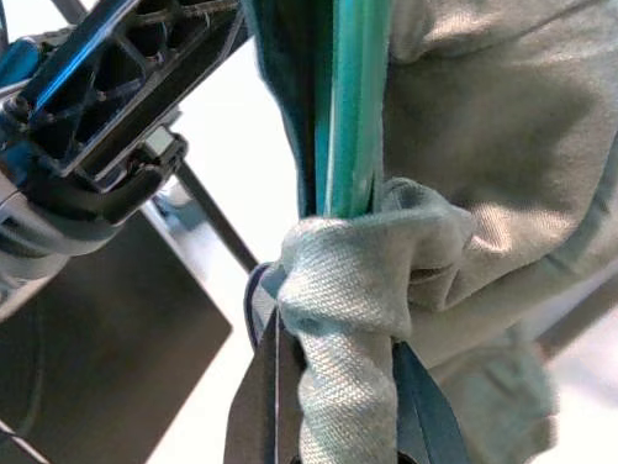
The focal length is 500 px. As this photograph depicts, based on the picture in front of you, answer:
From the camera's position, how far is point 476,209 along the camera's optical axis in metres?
0.124

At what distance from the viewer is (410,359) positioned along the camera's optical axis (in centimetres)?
8.0

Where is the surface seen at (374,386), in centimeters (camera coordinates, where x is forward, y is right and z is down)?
(6.6, 0.8, 2.0)

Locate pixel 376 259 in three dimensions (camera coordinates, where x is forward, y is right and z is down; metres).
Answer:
(0.069, 0.009, 0.004)

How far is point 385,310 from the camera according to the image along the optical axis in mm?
70

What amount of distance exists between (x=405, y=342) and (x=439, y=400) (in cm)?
1.1

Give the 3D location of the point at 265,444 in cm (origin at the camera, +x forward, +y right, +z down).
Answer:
(6.7, -0.6, 2.9)

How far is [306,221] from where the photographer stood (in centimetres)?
7.0

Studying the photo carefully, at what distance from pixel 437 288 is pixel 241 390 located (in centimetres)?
4.5

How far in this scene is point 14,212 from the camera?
13.5 cm

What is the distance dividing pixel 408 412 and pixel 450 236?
0.029 m

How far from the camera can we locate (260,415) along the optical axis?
71 millimetres

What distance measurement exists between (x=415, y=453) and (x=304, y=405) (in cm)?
1.6

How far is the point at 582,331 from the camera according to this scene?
948 millimetres

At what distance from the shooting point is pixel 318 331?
0.070 meters

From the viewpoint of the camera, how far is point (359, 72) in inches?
2.77

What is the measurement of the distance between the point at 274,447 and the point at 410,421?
20mm

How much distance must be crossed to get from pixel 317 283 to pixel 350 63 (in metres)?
0.031
